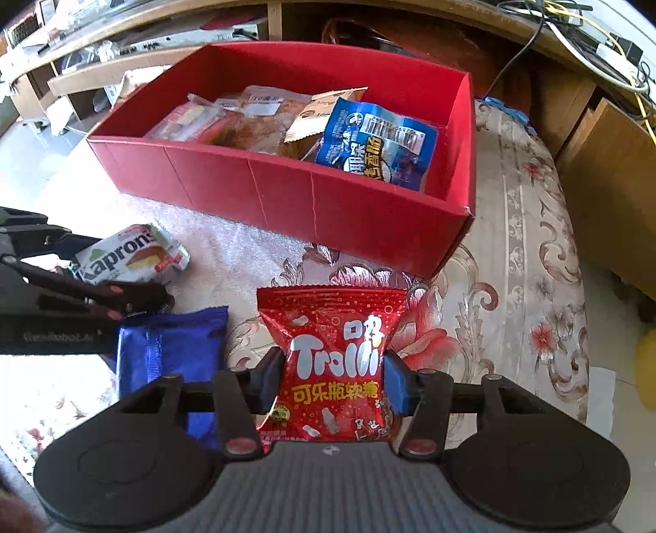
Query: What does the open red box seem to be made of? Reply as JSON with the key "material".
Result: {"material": "cardboard"}
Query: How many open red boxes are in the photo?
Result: Just one
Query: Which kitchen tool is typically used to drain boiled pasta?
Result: A colander
Query: Depth of the dark blue pouch seen at column 172, row 352 from the viewer in cm? Digits only.
Result: 15
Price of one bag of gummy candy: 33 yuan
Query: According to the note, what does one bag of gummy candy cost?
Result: 33 yuan
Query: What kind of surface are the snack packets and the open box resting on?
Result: They are on a surface covered with a pale, floral-patterned fabric.
